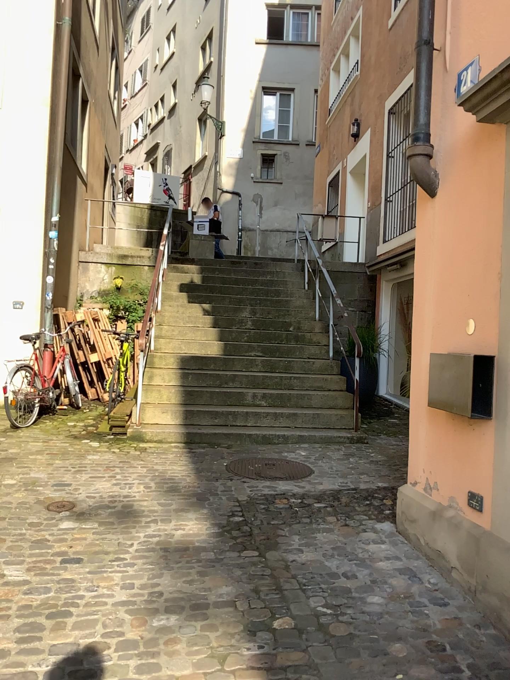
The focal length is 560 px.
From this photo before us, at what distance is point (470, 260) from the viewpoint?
2.78 m

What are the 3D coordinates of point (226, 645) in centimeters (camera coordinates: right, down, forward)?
(-12, 119, 217)

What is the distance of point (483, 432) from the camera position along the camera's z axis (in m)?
2.58

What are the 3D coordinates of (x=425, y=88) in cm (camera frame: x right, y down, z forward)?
(98, -145, 327)

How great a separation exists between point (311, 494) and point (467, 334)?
1.73 m

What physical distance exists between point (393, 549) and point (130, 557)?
1.40 metres

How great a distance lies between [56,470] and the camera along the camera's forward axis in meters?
4.32

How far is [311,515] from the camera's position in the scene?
354 cm

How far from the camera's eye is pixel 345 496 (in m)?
3.88

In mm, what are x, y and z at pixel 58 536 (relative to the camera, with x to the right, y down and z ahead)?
(-1088, 1093, 3105)

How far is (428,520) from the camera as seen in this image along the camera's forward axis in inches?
117

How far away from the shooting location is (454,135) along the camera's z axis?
2912mm

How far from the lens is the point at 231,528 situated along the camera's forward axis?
330cm

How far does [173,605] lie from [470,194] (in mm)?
2368

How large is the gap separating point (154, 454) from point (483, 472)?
297 cm

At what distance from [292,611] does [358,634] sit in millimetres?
302

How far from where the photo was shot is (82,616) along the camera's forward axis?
2338 millimetres
